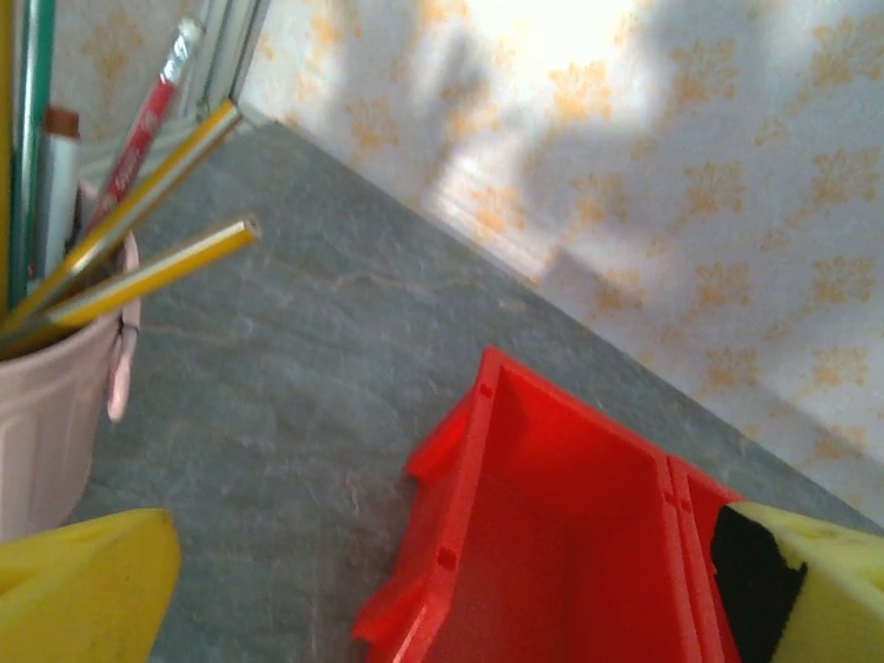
Suppose a haze effect is added that grows stronger toward the bottom of the picture; which of the red pencil near (148, 120) or the pencil cup near (57, 387) looks hazier?

The pencil cup

Should a hand pushing the red pencil near (148, 120) toward the gripper rest on its right side, camera's view?

No

If I push the pencil cup near (57, 387) from its left side, will it move away from the centre or toward the centre of the photo?

Toward the centre

